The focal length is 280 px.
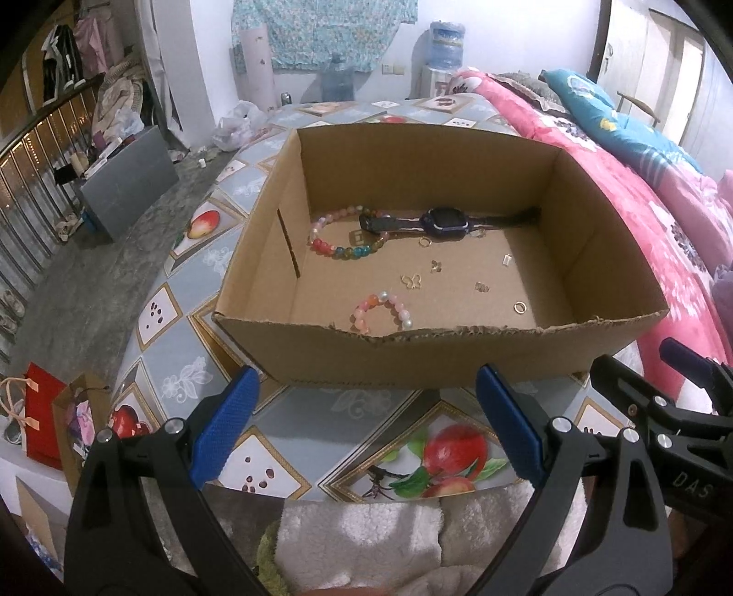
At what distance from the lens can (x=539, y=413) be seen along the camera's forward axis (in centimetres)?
7.2

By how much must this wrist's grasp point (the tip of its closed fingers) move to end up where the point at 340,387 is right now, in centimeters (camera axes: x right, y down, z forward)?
(-2.2, 3.9, 7.9)

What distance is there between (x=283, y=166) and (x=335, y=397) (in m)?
0.195

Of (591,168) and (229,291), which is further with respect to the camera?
(591,168)

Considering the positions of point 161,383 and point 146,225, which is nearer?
point 161,383

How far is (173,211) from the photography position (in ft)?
3.746

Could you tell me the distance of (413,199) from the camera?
31.5 cm

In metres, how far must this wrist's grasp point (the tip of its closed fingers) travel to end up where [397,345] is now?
0.017

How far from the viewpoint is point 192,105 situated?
1265 mm

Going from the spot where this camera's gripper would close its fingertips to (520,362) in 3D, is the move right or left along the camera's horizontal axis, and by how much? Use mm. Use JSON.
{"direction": "right", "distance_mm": 100}

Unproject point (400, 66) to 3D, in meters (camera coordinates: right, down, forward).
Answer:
(0.246, -1.752, 1.660)

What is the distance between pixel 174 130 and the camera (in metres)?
1.338

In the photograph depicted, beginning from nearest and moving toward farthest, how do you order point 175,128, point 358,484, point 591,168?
point 358,484, point 591,168, point 175,128

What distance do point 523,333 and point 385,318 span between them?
0.141 meters

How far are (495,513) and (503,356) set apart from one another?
143mm

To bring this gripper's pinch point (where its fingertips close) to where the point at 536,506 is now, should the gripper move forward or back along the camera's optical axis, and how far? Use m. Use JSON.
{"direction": "back", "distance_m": 0.091}

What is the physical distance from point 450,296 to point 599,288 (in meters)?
0.155

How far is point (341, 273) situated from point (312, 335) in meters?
0.157

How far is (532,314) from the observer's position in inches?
9.73

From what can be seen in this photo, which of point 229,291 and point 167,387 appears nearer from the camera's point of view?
point 229,291

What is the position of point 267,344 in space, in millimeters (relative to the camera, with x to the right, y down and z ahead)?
(-54, 28, 142)

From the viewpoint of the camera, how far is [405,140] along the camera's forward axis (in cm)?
25.8

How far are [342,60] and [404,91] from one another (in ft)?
1.860

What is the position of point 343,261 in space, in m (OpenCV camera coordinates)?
(-0.026, -0.032, 0.287)

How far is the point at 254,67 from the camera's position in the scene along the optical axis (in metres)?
1.391

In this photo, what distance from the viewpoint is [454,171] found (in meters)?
0.283

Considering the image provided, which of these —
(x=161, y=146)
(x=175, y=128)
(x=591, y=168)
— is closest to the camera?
(x=591, y=168)
